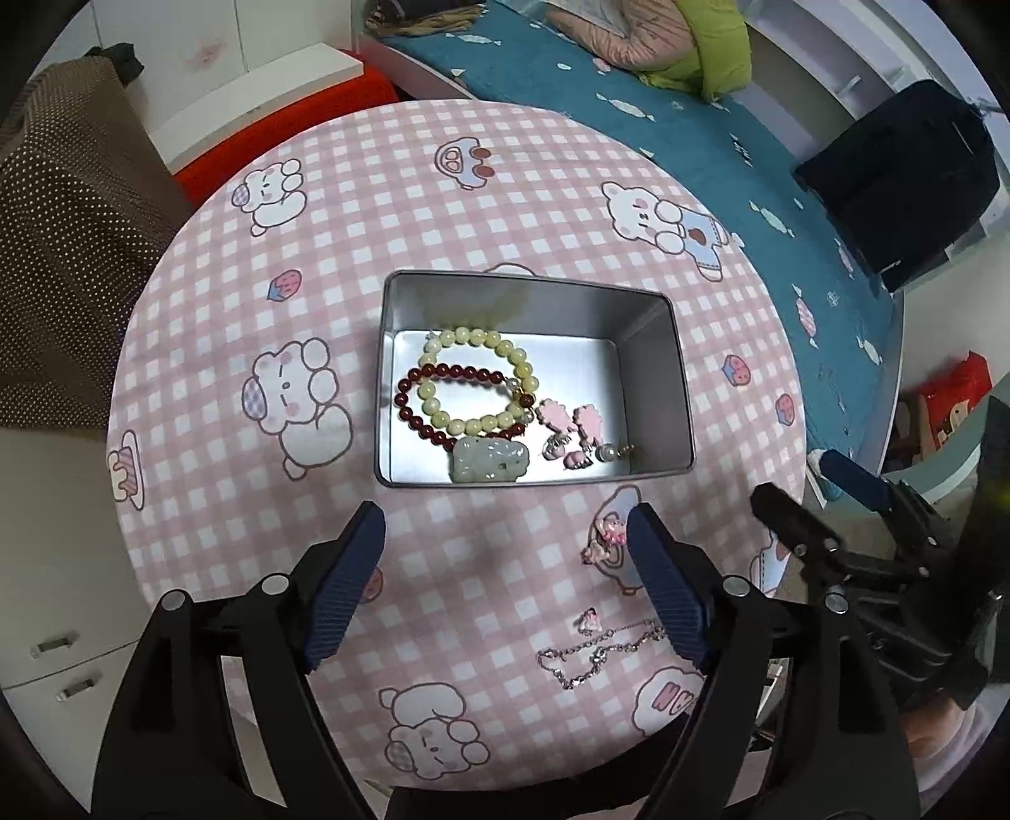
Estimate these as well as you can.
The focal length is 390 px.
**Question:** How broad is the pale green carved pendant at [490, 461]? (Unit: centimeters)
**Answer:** 2.4

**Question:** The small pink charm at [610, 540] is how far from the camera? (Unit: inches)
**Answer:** 8.4

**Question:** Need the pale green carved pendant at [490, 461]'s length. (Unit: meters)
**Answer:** 0.043

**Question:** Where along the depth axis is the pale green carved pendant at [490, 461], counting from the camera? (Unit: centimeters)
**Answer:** 20.6

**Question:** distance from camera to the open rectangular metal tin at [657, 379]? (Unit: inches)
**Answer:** 7.9

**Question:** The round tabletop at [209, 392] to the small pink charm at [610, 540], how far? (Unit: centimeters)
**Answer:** 26.2

